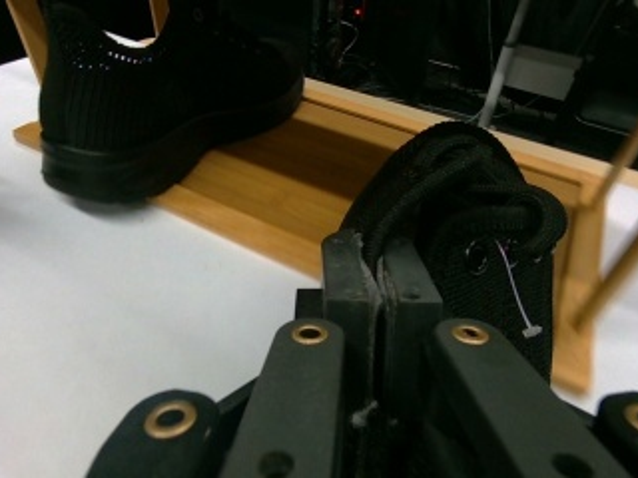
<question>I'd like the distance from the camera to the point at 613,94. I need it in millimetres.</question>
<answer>1009</answer>
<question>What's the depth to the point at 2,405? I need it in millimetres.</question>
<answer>207</answer>
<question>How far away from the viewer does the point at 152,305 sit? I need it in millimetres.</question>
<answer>255</answer>
